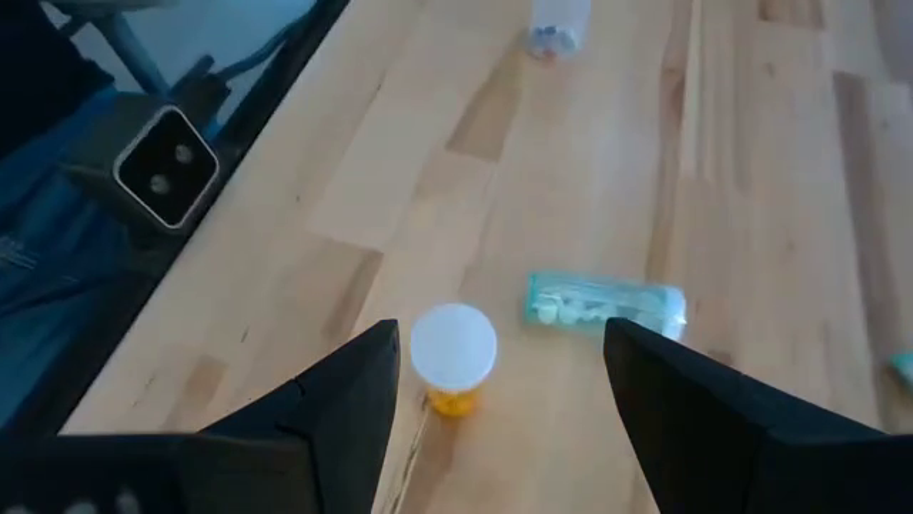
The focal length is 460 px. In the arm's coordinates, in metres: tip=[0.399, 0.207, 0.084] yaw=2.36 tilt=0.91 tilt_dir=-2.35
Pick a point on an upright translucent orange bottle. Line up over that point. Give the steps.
Upright translucent orange bottle: pixel (455, 354)
Going straight down, the gripper lands at: (494, 419)
Gap right in the image ≈ -0.014 m
Gap up in the image ≈ 0.006 m
Image right, in the arm's axes = (cos(yaw), sin(yaw)) = (cos(2.36), sin(2.36)) = (-0.710, 0.704)
Image up, in the arm's axes = (-sin(yaw), cos(yaw)) = (-0.704, -0.710)
Move = gap right · image right + gap up · image up = -0.014 · (-0.710, 0.704) + 0.006 · (-0.704, -0.710) = (0.006, -0.014) m
New position = tip + move = (0.399, 0.207) + (0.006, -0.014) = (0.405, 0.193) m
Distance to move = √(0.006² + (-0.014)²) = 0.015 m
Lined up before moving (within 0.02 m)? 0.015 < 0.02, so yes
